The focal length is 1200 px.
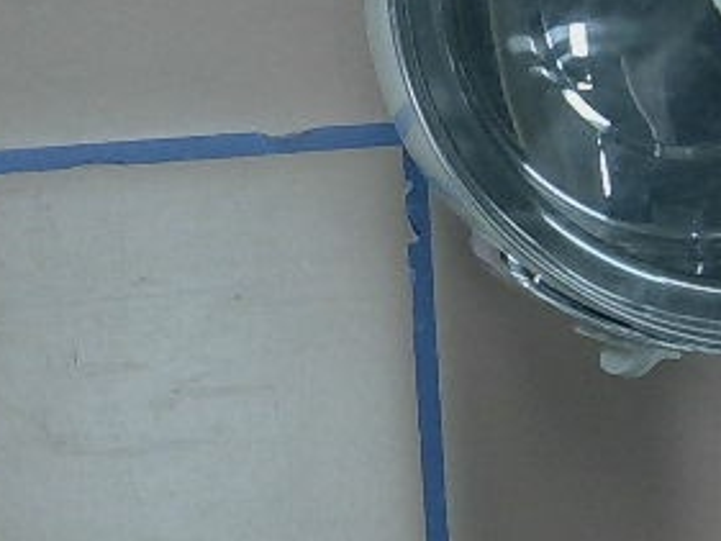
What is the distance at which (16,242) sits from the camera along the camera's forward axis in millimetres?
504

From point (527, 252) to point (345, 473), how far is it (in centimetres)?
19.0

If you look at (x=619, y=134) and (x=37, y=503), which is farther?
(x=37, y=503)

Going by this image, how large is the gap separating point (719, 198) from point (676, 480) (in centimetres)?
17.8

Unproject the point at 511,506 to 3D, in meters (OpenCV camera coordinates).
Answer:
(0.066, 0.103, 0.522)

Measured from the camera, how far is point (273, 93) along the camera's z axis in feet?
1.617

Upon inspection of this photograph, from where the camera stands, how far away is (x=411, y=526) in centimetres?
52.4

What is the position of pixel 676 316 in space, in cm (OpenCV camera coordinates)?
(9.7, 1.4, 36.8)

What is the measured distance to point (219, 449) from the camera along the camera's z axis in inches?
20.44

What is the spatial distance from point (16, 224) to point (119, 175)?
4.8cm

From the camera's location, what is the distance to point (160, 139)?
49.6cm

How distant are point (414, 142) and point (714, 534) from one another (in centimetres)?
25.4

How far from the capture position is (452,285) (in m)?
0.506

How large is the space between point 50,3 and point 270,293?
0.148 metres

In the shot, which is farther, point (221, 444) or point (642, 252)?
point (221, 444)

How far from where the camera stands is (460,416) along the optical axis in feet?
1.690

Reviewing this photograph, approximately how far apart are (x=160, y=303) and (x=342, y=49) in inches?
5.15

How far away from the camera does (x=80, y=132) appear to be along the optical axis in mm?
496

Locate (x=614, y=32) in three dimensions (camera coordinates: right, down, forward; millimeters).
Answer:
(80, -75, 378)

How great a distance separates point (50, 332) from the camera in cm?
51.1

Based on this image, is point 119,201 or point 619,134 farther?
point 119,201
